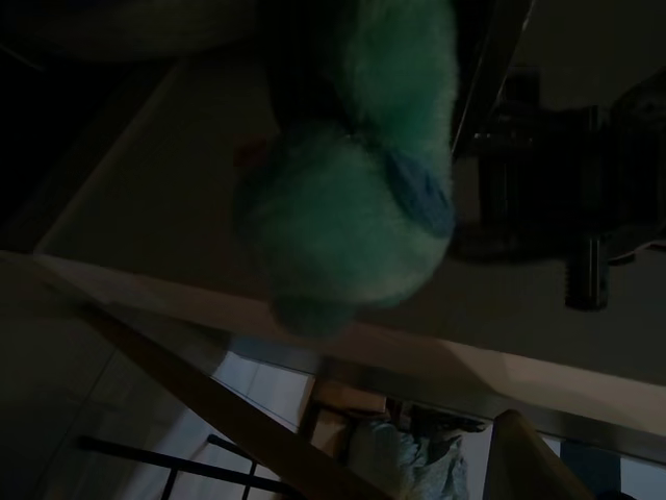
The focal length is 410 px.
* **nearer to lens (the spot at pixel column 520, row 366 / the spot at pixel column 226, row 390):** spot at pixel column 520, row 366
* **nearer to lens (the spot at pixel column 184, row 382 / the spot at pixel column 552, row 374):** spot at pixel column 552, row 374
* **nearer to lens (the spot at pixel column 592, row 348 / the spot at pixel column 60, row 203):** spot at pixel column 592, row 348
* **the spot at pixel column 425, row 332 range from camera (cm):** 39.4
